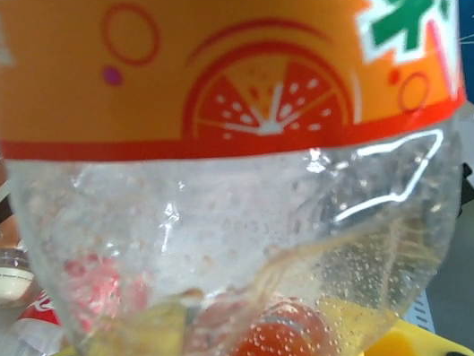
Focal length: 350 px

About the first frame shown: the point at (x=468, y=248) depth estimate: 0.509 meters
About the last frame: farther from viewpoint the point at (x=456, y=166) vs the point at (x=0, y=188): the point at (x=456, y=166)
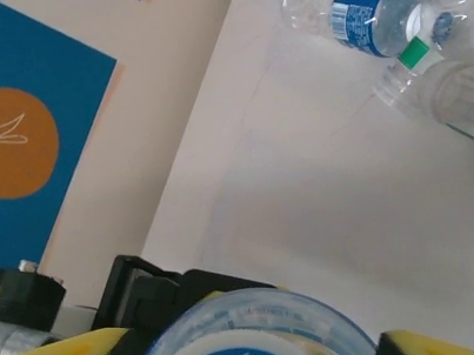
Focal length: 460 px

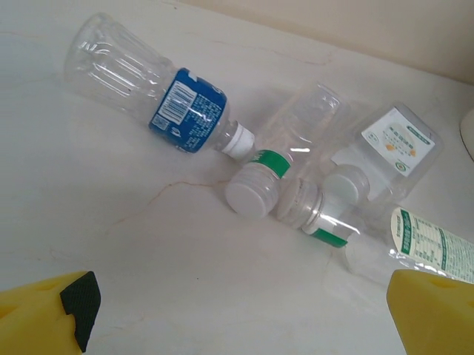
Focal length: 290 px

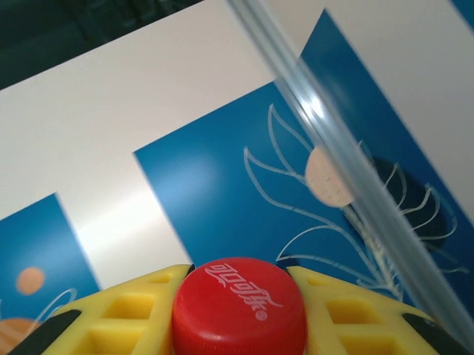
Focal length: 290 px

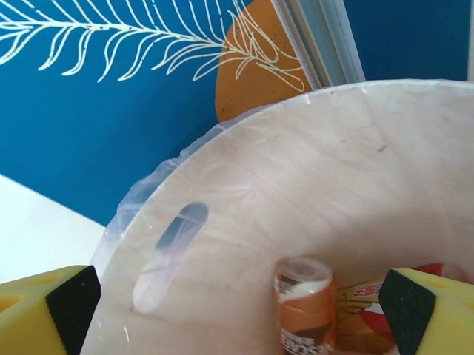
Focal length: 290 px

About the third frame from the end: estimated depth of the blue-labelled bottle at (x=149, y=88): 0.217 meters
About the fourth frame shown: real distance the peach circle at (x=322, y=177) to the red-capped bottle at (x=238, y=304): 0.403 meters
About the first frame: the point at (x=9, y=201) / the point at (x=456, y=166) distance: 0.377 meters
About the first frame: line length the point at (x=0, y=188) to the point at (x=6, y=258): 0.048 meters
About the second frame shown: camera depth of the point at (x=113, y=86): 0.749 meters
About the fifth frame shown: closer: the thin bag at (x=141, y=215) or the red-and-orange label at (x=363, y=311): the thin bag
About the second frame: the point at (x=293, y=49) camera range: 0.547 meters
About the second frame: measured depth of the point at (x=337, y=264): 0.364 meters
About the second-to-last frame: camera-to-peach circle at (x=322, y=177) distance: 0.446 meters
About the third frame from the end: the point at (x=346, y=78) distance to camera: 0.436 meters
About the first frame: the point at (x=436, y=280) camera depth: 0.446 meters
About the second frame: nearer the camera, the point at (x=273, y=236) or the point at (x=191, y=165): the point at (x=273, y=236)
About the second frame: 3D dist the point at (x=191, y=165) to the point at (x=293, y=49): 0.233 meters
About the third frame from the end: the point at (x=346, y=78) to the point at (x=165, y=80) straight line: 0.318 meters
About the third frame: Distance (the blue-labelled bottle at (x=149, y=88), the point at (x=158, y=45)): 0.147 meters
